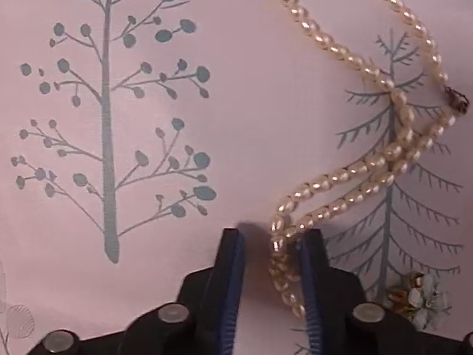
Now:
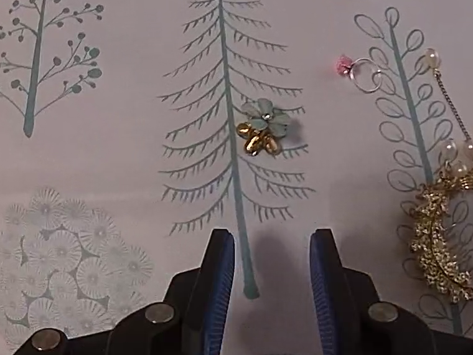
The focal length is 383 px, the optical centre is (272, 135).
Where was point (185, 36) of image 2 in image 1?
[339, 154]
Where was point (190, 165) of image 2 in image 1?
hidden
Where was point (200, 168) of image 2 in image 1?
hidden
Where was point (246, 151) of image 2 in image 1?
hidden
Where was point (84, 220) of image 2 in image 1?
out of view
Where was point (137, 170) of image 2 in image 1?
[265, 324]
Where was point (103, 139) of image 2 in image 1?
hidden
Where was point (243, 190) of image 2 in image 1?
hidden
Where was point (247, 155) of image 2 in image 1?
hidden
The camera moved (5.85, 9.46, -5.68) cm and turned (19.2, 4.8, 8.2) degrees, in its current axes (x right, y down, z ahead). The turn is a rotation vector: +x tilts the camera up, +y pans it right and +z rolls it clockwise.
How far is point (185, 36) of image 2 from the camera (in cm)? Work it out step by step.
In image 1: (339, 154)
Lens distortion: small
Without the rotation = (339, 154) rotated by (-19.2, -4.8, -8.2) degrees = (322, 280)
Disparity in y = 280 − 36 = 244 px
Pixels from centre = 280 − 135 = 145 px
Depth = (focal length × move down − pixels from centre × move ahead) / disparity = (383 × 9.46 − 145 × (-5.68)) / 244 = (3623.18 − (-823.6)) / 244 = 4446.78 / 244 = 18.2 cm
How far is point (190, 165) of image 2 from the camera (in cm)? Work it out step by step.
In image 1: hidden, so can't triangulate
Depth ≈ 15.9 cm
